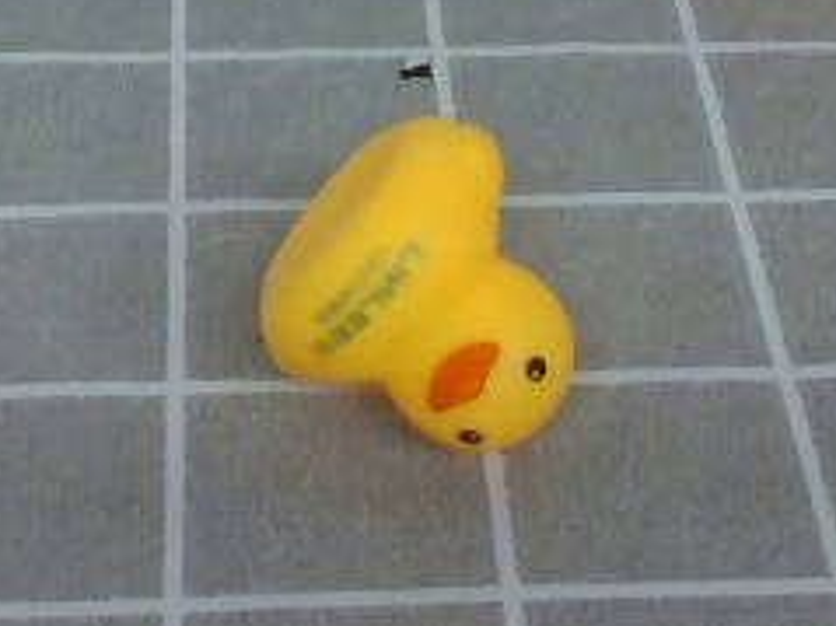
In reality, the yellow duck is 47 millimeters wide.
